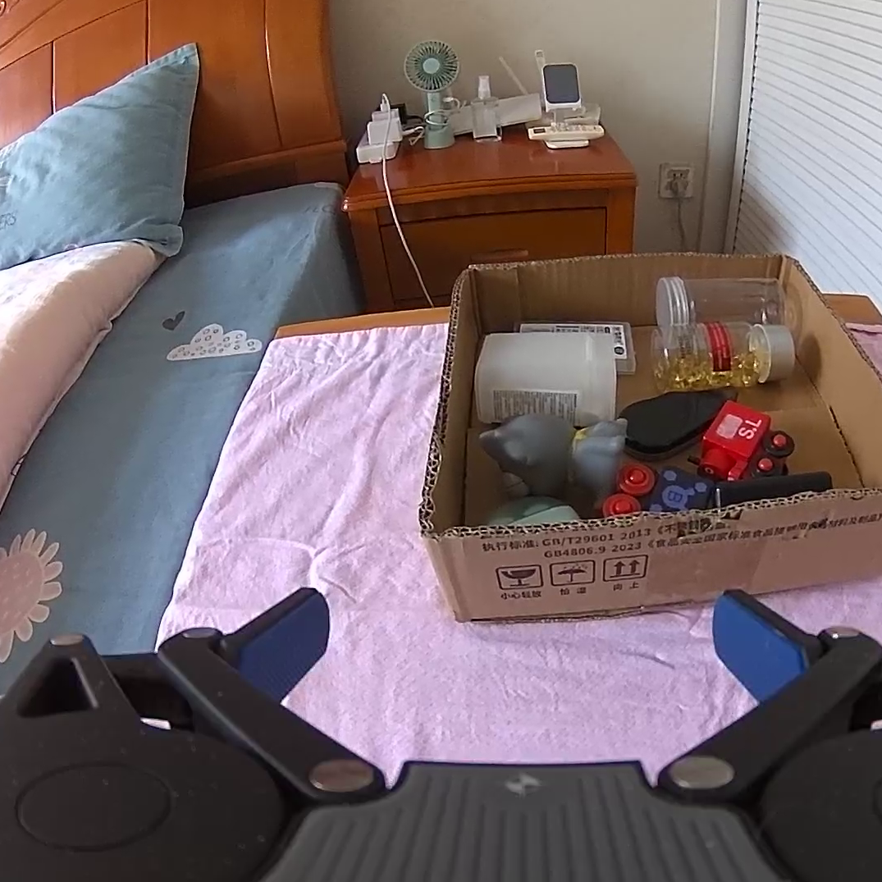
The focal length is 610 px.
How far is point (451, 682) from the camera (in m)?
0.283
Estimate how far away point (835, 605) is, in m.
0.293
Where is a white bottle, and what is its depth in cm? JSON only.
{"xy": [485, 108], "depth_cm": 100.2}
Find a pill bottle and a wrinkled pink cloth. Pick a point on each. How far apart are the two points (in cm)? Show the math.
Pill bottle: pixel (562, 375), depth ~ 34.9 cm
Wrinkled pink cloth: pixel (312, 500), depth ~ 37.2 cm
Gap across the image ~ 17.3 cm
Depth gap = 37.2 - 34.9 = 2.3 cm
Straight-line distance = sqrt(gap across the image**2 + depth gap**2) = sqrt(17.3**2 + 2.3**2) = 17.5 cm
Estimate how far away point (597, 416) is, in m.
0.348
